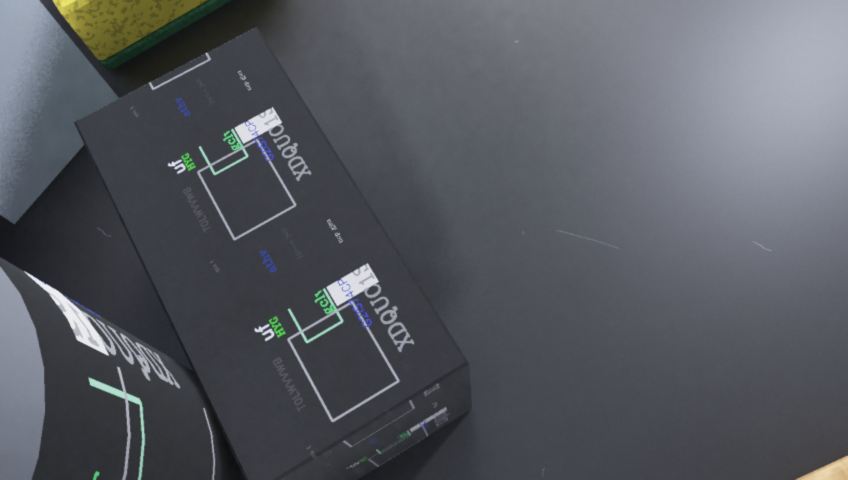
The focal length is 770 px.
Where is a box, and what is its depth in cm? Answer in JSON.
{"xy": [275, 270], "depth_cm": 20.4}
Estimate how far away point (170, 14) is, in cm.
31.2
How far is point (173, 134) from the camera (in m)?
0.221
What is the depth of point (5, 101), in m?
0.261
